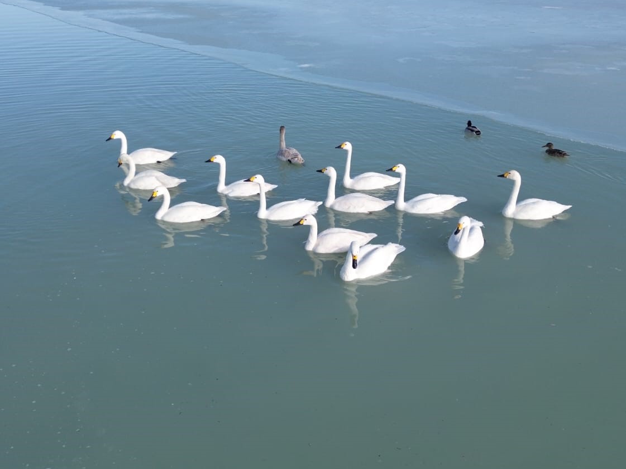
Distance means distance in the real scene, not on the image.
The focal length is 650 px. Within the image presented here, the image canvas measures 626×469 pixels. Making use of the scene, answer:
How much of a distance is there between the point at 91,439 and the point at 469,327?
15.6 feet

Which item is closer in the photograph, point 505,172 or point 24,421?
point 24,421

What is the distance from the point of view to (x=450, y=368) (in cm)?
768

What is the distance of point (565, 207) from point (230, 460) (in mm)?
7537

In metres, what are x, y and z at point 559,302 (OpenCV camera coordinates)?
(3.41, 0.94, 8.91)

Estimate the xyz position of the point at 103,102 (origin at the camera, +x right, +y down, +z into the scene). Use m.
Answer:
(-5.74, -3.63, 17.81)

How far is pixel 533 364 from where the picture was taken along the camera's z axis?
25.3 feet

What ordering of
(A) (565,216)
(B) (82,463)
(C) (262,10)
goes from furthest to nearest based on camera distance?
(C) (262,10) > (A) (565,216) > (B) (82,463)

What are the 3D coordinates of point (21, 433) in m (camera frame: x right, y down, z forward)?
(-3.05, 2.09, 6.83)

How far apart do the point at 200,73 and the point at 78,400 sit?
14683mm

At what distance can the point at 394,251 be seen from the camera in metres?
9.80

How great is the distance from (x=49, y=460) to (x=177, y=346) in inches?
80.4

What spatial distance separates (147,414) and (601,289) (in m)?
6.41

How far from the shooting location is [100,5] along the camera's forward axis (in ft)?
107

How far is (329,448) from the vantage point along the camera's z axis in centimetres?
661

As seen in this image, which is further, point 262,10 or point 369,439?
point 262,10

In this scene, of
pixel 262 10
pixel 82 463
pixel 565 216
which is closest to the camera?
pixel 82 463

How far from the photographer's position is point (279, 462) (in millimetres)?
6462

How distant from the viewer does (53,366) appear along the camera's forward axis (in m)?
7.78

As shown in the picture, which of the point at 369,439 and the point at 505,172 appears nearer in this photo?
the point at 369,439

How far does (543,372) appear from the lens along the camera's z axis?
7.60 metres

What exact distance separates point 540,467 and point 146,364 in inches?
179

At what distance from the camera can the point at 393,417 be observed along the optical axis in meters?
6.97
